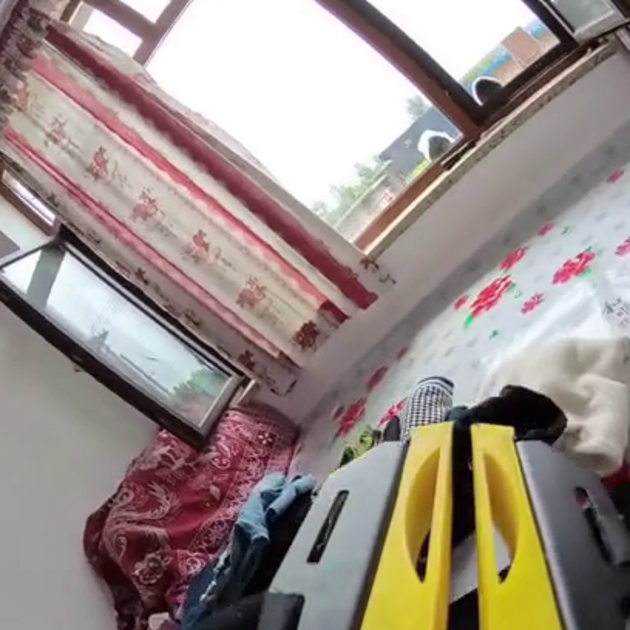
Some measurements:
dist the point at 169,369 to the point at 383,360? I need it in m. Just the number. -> 1.26
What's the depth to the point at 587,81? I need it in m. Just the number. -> 1.46
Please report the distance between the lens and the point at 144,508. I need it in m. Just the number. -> 1.90
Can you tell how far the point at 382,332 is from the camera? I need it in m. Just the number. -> 2.12
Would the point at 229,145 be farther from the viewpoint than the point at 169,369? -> No.
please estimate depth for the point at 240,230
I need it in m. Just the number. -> 2.06
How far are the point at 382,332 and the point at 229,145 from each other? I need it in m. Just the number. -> 1.11
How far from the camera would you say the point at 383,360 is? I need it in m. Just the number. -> 2.08
